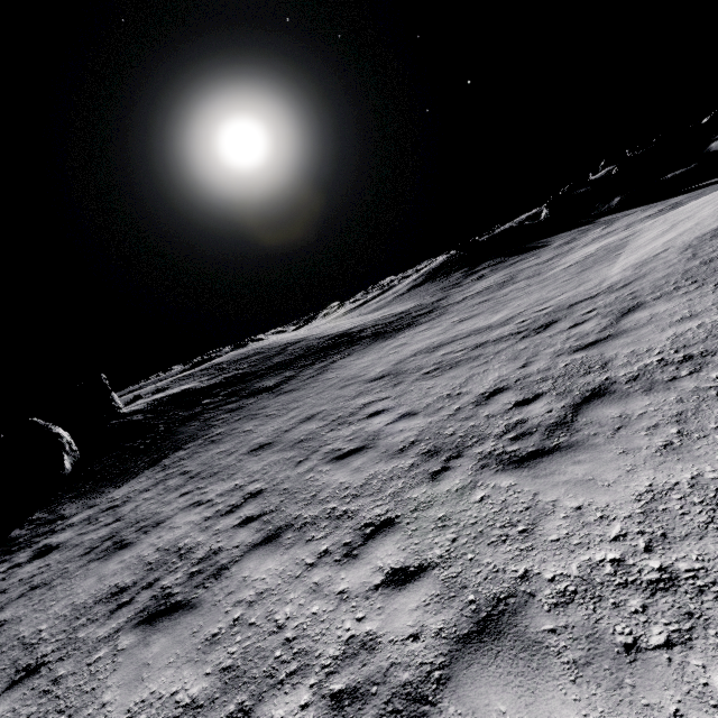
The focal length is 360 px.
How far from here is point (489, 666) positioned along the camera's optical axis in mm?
2738

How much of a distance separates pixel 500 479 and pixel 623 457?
143 cm

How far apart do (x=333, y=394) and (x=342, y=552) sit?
8.67 meters

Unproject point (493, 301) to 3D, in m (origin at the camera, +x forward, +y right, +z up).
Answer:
(17.39, 6.49, 2.80)

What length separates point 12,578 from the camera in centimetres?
964

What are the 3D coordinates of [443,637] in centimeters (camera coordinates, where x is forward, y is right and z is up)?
(312, 74, -242)

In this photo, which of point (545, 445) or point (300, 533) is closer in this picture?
point (545, 445)

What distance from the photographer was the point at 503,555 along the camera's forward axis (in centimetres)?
366

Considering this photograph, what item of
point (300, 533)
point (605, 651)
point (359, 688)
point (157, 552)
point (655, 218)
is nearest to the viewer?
point (605, 651)

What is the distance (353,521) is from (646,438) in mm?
4037

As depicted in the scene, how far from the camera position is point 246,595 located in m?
4.92

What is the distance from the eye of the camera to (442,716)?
2574 millimetres

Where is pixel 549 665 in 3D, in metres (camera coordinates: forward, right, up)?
(2.57, 1.36, -2.20)

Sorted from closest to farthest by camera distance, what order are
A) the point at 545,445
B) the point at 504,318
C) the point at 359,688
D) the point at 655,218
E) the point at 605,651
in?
the point at 605,651, the point at 359,688, the point at 545,445, the point at 504,318, the point at 655,218

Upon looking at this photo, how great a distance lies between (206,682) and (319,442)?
5.82m

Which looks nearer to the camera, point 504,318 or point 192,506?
point 192,506

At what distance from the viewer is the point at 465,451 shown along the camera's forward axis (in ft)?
19.8

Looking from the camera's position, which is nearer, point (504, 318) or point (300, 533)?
point (300, 533)

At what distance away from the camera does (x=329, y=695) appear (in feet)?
10.2

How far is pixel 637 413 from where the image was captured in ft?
15.9

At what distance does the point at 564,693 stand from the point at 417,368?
393 inches

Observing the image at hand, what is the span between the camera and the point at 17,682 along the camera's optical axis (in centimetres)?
533

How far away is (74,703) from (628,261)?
1707 cm
